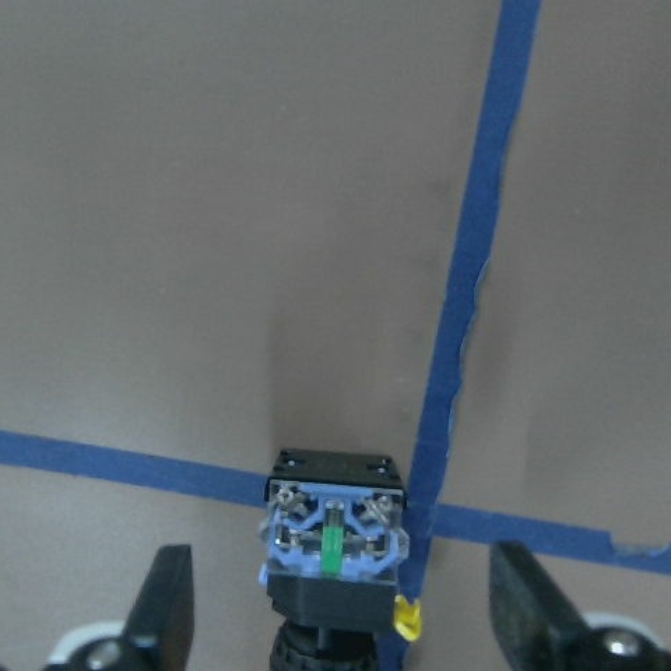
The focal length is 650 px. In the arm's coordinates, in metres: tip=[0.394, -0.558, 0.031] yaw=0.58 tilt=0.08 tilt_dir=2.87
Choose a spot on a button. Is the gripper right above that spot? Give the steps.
Button: at (333, 540)
Going straight down, the gripper lands at: (339, 571)
Error right in the picture ≈ -0.002 m
Error up in the picture ≈ 0.008 m
Picture right, in the arm's axes = (cos(yaw), sin(yaw)) = (cos(0.58), sin(0.58)) = (0.836, 0.548)
Picture up, in the arm's axes = (-sin(yaw), cos(yaw)) = (-0.548, 0.836)
Move = error right × picture right + error up × picture up = -0.002 × (0.836, 0.548) + 0.008 × (-0.548, 0.836) = (-0.006, 0.006) m
Target = tip + move = (0.394, -0.558) + (-0.006, 0.006) = (0.388, -0.552) m
Distance to move = √((-0.006)² + 0.006²) = 0.008 m
Lined up (within 0.02 m)? 0.008 < 0.02, so yes
